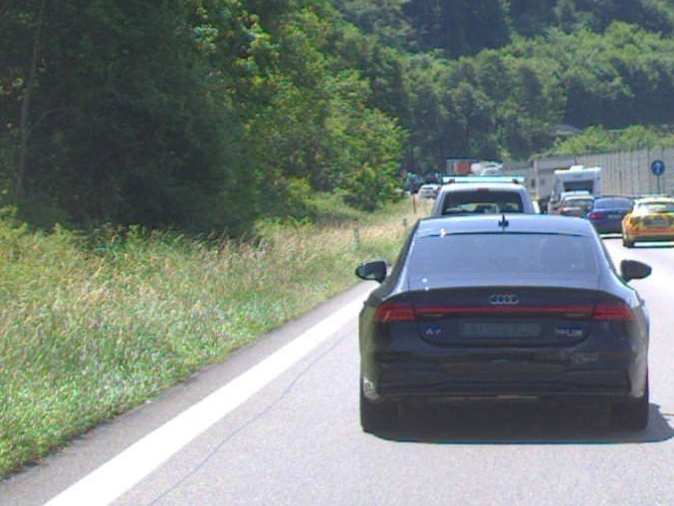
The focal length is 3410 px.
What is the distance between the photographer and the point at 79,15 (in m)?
65.8

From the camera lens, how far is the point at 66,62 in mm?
65445

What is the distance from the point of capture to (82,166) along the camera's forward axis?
64.8 meters

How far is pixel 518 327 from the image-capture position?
68.5ft

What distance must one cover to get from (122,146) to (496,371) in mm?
45518

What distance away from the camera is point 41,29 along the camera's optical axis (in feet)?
219

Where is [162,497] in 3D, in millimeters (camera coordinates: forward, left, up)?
(17324, 883, -1228)

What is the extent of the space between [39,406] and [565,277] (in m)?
3.55

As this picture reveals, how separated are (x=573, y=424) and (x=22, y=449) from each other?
17.9ft

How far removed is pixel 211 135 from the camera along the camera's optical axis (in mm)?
66033

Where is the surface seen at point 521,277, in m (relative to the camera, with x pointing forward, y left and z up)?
(20.90, -1.13, -0.15)

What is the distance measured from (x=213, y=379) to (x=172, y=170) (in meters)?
37.1

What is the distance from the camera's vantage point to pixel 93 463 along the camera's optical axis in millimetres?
19426

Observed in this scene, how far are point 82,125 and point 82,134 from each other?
243 centimetres

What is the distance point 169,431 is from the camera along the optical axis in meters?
22.0

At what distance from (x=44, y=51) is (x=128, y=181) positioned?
10.9 ft

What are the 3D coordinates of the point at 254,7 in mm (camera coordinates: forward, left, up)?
(70935, 1709, 5071)

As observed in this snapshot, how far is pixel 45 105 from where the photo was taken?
6678 cm
